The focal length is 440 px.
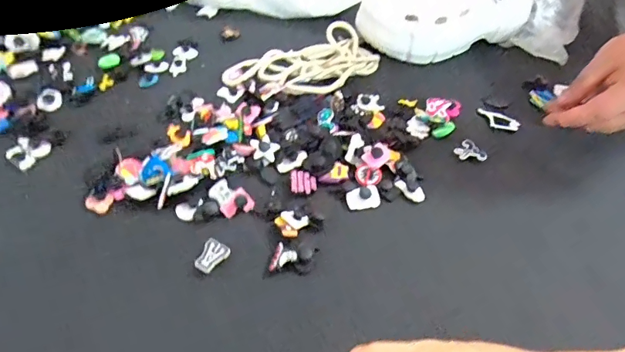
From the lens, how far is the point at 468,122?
19.22 inches

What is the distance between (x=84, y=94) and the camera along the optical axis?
484 mm

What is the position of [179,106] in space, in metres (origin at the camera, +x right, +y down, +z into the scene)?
(-0.143, -0.075, 0.470)

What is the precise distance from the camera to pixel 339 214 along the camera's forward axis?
0.388 metres

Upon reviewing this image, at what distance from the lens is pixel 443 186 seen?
16.65 inches

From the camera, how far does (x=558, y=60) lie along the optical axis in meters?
0.565

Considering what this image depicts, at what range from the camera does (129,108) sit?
0.478 m

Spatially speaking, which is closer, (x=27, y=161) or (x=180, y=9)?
(x=27, y=161)

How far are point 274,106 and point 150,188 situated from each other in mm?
163

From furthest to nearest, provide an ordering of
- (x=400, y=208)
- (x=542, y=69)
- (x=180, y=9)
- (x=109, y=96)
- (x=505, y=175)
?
(x=180, y=9) > (x=542, y=69) > (x=109, y=96) > (x=505, y=175) > (x=400, y=208)

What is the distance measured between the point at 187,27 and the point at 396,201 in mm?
384

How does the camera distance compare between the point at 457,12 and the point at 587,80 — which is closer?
the point at 587,80

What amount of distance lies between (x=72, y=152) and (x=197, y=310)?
0.221 m

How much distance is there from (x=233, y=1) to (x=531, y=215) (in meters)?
0.478

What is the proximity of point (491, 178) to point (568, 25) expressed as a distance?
1.148ft

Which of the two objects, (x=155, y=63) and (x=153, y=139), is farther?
(x=155, y=63)

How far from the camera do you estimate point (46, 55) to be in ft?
1.712

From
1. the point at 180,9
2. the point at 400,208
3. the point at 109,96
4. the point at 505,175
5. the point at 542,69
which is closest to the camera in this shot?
the point at 400,208

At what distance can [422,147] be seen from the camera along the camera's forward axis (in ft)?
1.484

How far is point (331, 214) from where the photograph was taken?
38.6cm

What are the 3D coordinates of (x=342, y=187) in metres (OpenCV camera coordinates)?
(0.028, 0.011, 0.408)

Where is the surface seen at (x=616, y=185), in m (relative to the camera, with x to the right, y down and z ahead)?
(0.294, 0.009, 0.425)

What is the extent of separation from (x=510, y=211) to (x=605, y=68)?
0.167 meters
